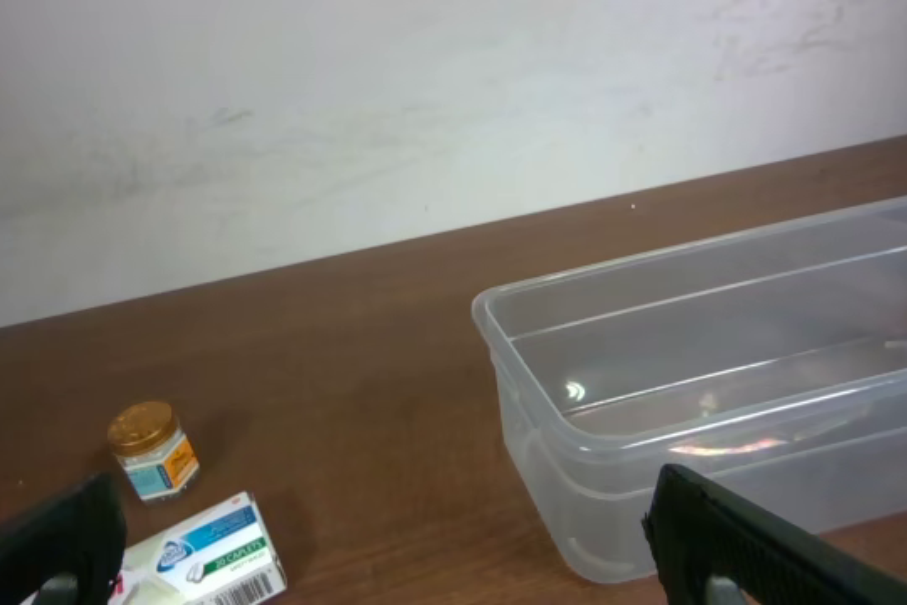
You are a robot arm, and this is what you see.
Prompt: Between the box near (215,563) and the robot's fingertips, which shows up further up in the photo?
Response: The robot's fingertips

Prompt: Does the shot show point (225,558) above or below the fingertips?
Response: Below

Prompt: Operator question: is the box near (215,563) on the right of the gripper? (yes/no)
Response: No

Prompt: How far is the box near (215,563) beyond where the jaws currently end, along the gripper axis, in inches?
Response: 4.1 inches

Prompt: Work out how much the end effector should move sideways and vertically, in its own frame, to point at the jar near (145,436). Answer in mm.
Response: Left 142 millimetres, down 135 millimetres

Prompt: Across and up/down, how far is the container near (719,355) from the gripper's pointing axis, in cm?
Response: Right 21.1 centimetres, down 11.1 centimetres

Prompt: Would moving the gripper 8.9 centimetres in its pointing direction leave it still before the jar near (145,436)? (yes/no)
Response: Yes

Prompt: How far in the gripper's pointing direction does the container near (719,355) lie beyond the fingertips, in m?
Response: 0.228 metres

